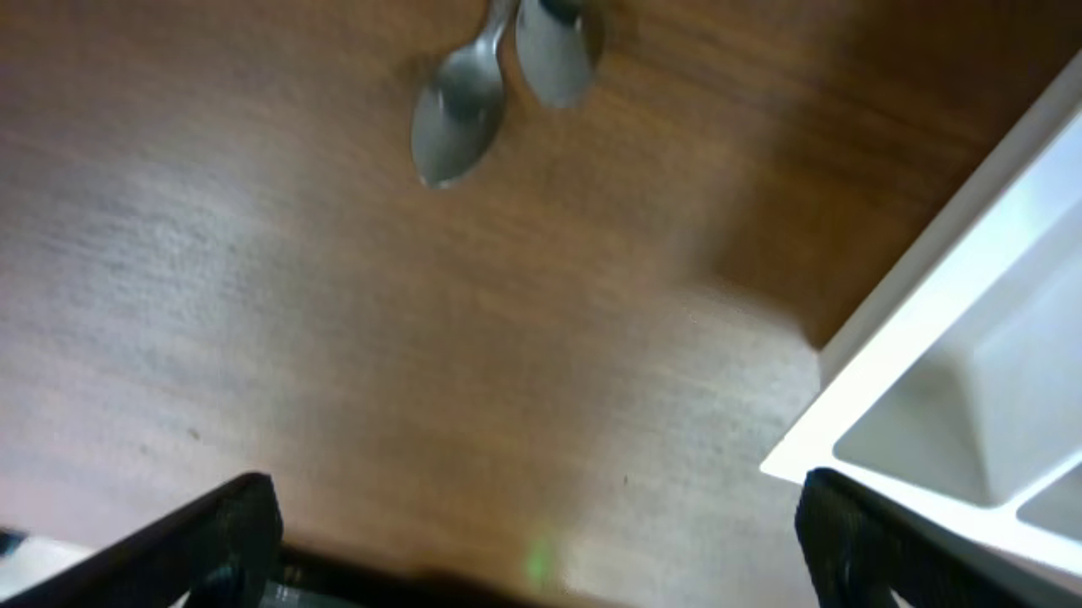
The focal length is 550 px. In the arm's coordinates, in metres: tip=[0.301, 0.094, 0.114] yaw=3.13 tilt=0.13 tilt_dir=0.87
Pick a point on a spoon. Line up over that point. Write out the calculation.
Spoon: pixel (460, 103)
Going straight down, the gripper lands at: (568, 217)
Offset right in the image ≈ -0.035 m
Offset up in the image ≈ 0.042 m
Image right, in the arm's axes = (cos(yaw), sin(yaw)) = (cos(3.13), sin(3.13)) = (-1.000, 0.012)
Image up, in the arm's axes = (-sin(yaw), cos(yaw)) = (-0.012, -1.000)
Move = offset right × image right + offset up × image up = -0.035 × (-1.000, 0.012) + 0.042 × (-0.012, -1.000) = (0.034, -0.042) m
Target = tip + move = (0.301, 0.094) + (0.034, -0.042) = (0.335, 0.052) m
Length of the move = √(0.034² + (-0.042)²) = 0.054 m
Lined up to begin with (within 0.02 m)? 0.054 ≥ 0.02, so no
